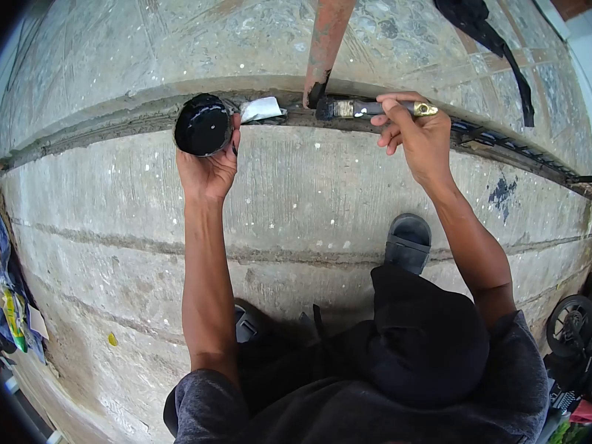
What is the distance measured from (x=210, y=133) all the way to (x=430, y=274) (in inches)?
24.98

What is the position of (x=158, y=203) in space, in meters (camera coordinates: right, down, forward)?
(-0.350, -0.044, 0.503)

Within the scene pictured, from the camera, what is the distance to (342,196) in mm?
509

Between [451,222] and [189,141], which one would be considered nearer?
[451,222]

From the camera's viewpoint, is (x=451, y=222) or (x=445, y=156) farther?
(x=451, y=222)

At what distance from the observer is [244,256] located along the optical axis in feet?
1.797

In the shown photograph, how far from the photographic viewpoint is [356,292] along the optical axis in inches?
22.49

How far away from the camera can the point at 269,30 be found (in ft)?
1.266

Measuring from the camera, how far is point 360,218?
0.520 metres

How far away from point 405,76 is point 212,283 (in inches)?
23.26

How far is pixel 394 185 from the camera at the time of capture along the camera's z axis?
0.502 metres

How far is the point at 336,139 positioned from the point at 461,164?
361 mm

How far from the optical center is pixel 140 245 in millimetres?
536

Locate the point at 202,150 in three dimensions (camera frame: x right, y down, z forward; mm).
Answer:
(-140, -104, 306)

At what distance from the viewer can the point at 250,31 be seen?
15.17 inches

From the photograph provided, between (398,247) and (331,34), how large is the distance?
0.442 m

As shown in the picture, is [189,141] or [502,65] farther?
[502,65]

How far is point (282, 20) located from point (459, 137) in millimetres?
631

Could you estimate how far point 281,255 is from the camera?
54.6 centimetres

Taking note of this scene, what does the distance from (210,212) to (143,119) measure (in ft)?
1.679

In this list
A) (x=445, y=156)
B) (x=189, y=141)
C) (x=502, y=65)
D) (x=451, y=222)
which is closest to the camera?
(x=445, y=156)

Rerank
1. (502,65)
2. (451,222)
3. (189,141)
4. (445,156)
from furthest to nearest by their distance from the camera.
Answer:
(502,65), (189,141), (451,222), (445,156)

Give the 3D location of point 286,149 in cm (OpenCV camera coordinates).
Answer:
(-2.3, -15.7, 48.2)
